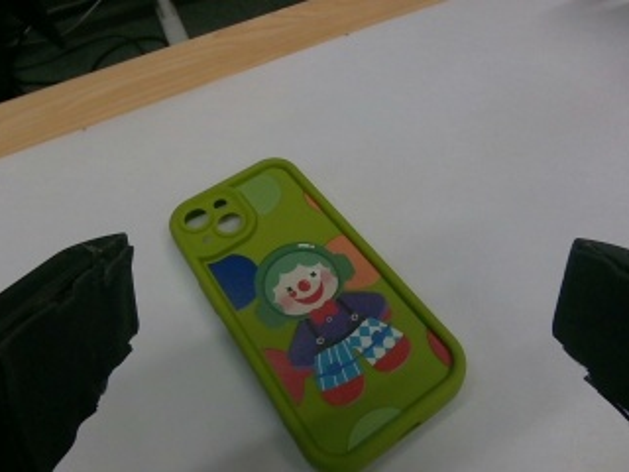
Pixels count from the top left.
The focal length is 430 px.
From the green phone case near [317, 311] to the surface at [83, 297] it is 5.0 inches.
Checking the green phone case near [317, 311] against the surface at [327, 433], the farther from the camera turns out to be the green phone case near [317, 311].
The surface at [81, 93] has a depth from the camera of 13.3 inches.
The camera is separated from the surface at [83, 297] by 2.7 inches.
The estimated depth of the surface at [417, 59] from the camera is 11.7 inches.
The segment joining the surface at [81, 93] and the surface at [586, 79] has a length of 14.4 inches.
The surface at [598, 443] is at a depth of 6.4 inches.
